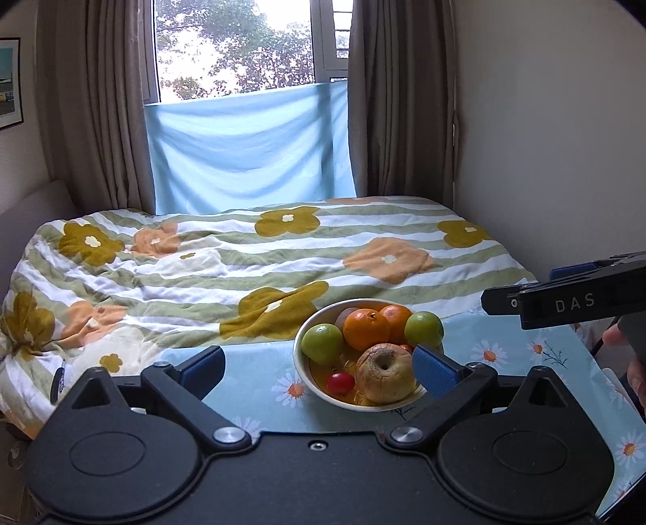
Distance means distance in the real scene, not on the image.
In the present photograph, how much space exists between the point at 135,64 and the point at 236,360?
1491 millimetres

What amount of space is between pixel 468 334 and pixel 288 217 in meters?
0.911

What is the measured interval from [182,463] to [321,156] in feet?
5.378

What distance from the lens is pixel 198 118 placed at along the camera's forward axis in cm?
130.7

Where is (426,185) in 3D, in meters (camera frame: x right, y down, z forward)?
(0.582, -0.507, 1.492)

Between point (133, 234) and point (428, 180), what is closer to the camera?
point (133, 234)

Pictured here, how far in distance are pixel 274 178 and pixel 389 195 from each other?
0.620 m

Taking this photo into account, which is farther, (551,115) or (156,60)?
(156,60)

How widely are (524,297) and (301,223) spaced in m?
1.065

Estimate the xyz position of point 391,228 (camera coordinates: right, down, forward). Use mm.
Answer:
(281, -197, 1117)

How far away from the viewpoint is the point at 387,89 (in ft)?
3.938

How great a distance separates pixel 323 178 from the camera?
1592 mm

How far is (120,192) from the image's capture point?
4.209 feet

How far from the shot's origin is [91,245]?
0.953 m

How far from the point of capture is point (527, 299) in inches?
5.07

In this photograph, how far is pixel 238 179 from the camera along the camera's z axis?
1.513 meters

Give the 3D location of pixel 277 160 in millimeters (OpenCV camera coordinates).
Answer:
(-216, -633, 1496)

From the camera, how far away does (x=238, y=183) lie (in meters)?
1.522

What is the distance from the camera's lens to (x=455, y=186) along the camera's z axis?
4.650 ft

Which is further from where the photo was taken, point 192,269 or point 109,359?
point 192,269

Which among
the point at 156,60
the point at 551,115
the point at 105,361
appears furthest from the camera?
the point at 156,60

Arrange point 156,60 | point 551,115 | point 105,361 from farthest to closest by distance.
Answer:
point 156,60, point 551,115, point 105,361

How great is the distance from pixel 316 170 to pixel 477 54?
104.8 cm
